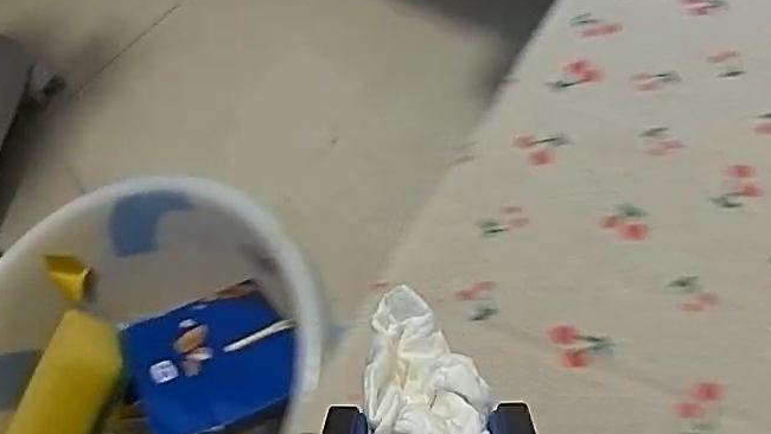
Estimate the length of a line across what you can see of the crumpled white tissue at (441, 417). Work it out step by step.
Physical span ≈ 2.0 cm
Edges: (365, 417), (488, 417)
Span in the image = 488 − 365 = 123 px
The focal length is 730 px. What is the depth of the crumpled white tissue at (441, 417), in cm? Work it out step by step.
Depth = focal length × physical span ÷ span in the image = 730 × 2.0 ÷ 123 = 11.9 cm
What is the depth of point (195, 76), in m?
0.844
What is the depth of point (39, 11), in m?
1.090
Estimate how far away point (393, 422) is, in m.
0.116
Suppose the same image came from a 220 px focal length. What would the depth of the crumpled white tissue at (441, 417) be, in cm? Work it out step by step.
Depth = focal length × physical span ÷ span in the image = 220 × 2.0 ÷ 123 = 3.6 cm
